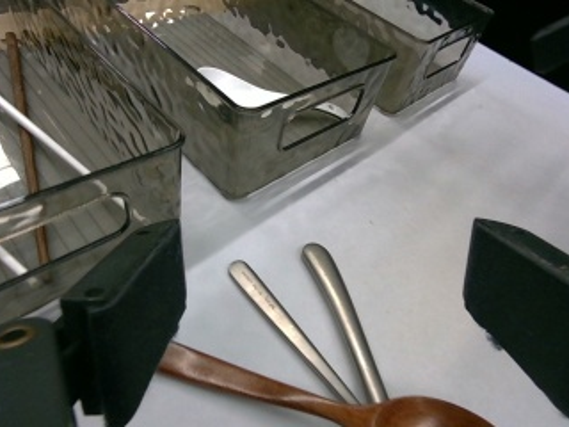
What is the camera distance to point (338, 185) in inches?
11.69

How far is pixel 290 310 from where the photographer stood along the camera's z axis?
224 mm

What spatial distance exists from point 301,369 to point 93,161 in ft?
0.627

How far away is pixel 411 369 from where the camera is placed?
0.214 metres

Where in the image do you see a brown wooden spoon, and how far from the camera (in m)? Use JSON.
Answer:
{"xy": [310, 401], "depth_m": 0.178}

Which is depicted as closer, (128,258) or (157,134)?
(128,258)

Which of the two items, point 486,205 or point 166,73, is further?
point 486,205

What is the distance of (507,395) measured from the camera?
0.702 ft

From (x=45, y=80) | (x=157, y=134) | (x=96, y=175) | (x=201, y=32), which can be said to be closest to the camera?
(x=96, y=175)

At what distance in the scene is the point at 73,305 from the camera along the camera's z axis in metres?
0.063

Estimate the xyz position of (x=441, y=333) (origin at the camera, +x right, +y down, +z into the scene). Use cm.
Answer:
(9.6, 7.3, 23.2)

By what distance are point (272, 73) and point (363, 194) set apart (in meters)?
0.161

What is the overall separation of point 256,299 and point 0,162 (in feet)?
0.610

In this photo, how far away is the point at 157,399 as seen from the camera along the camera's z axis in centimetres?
18.2

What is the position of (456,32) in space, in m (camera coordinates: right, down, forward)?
(0.158, -0.166, 0.349)

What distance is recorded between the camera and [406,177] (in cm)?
31.9

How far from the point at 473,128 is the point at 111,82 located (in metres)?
0.337

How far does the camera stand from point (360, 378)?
202 millimetres
